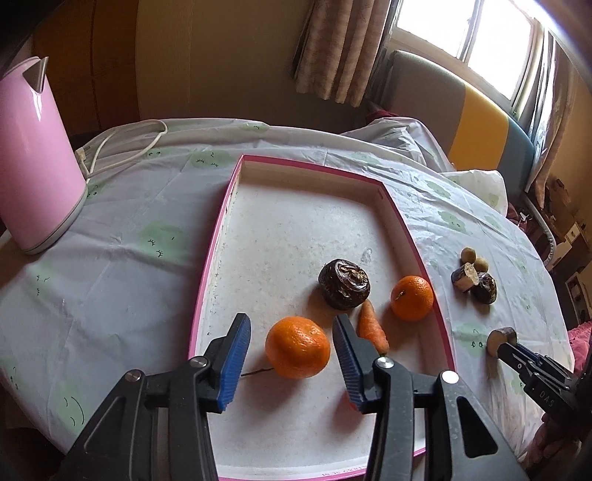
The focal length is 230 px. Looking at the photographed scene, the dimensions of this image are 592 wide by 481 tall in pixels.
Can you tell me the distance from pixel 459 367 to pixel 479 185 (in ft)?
2.123

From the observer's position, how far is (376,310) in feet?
0.606

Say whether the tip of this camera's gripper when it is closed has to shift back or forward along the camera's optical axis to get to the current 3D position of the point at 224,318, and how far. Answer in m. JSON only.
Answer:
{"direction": "forward", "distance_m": 0.025}

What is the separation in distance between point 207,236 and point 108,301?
4.34 inches

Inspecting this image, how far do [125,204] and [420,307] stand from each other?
323 millimetres

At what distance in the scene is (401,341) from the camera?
6.70 inches

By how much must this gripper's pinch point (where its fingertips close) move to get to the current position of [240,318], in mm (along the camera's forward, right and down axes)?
(-18, -26, -4)

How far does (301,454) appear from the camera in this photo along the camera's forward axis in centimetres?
10.6

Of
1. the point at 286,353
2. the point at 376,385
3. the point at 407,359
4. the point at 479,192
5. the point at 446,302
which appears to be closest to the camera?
the point at 376,385

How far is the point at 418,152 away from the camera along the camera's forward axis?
1.740ft

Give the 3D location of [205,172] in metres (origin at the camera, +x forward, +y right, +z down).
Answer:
(0.260, -0.109, -0.109)

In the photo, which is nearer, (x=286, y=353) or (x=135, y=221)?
(x=286, y=353)

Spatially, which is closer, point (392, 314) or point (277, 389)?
point (277, 389)

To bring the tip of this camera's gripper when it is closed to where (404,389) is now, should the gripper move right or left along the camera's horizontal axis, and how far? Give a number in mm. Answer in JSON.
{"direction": "right", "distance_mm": 38}

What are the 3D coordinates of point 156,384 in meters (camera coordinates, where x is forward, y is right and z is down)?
(0.065, -0.051, 0.048)

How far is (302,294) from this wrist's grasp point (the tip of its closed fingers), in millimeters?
52

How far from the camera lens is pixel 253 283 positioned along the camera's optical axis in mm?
179

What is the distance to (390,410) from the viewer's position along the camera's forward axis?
5.2cm

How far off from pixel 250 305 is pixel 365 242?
14.0 centimetres

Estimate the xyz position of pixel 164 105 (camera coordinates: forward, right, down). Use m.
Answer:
(1.034, -0.804, -0.969)

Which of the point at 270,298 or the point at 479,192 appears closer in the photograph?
the point at 270,298

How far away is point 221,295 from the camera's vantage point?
167mm

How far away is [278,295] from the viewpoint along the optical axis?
0.177 metres

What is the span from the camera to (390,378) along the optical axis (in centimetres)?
6.6

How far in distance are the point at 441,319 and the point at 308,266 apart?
128 millimetres

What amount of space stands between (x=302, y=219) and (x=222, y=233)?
3.36 inches

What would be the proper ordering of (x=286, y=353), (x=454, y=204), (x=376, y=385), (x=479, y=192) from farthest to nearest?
(x=479, y=192) > (x=454, y=204) > (x=286, y=353) > (x=376, y=385)
